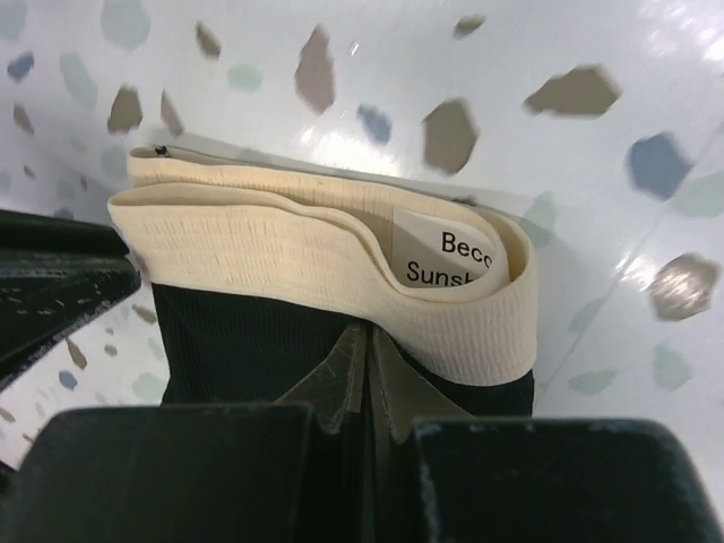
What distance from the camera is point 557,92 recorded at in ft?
0.34

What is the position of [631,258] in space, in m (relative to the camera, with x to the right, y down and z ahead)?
(0.067, -0.005, 0.114)

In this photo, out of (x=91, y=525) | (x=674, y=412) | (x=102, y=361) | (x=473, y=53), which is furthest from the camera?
(x=102, y=361)

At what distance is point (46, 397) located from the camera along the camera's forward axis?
0.26 meters

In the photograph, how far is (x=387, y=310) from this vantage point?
0.13 m

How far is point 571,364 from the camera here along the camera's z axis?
132 millimetres

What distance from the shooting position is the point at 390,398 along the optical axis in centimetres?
8.4

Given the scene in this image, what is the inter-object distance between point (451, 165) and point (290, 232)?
0.166ft

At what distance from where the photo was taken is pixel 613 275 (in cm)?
11.7

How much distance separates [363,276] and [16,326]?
100 millimetres

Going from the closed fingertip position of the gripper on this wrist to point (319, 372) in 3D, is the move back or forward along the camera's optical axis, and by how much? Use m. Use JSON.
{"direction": "back", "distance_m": 0.051}

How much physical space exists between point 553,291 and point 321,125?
8.1 cm

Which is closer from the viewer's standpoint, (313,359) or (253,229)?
(253,229)

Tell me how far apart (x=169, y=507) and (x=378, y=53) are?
112 millimetres

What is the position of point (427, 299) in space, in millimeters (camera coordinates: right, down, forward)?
(15, 6, 119)

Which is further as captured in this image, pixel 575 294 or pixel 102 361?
pixel 102 361

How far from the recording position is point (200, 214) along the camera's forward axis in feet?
0.44

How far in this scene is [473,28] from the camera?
10.4 centimetres

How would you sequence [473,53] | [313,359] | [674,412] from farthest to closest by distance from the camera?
1. [313,359]
2. [674,412]
3. [473,53]

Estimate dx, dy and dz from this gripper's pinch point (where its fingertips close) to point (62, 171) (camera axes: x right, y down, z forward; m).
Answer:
(-0.119, -0.060, 0.023)

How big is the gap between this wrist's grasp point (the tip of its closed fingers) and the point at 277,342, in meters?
0.04

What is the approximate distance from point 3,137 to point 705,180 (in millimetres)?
238

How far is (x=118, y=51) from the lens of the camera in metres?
0.14

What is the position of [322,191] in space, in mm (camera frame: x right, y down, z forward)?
(-14, -26, 131)

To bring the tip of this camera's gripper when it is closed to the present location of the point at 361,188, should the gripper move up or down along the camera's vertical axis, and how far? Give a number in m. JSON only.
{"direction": "up", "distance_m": 0.044}

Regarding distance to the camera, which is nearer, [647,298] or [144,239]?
[647,298]

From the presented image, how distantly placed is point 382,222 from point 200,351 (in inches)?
3.80
